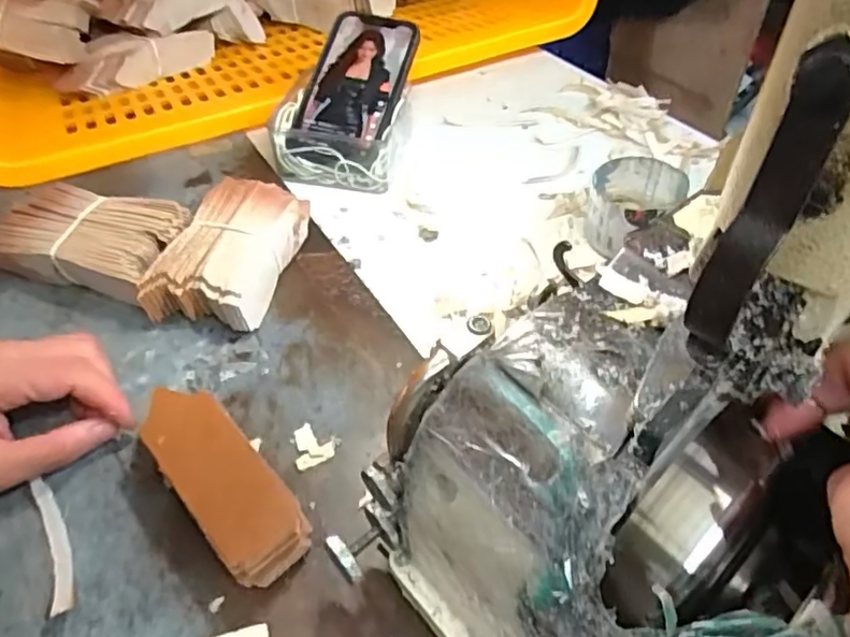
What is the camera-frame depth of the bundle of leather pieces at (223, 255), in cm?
44.0
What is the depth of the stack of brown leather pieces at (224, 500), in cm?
33.2
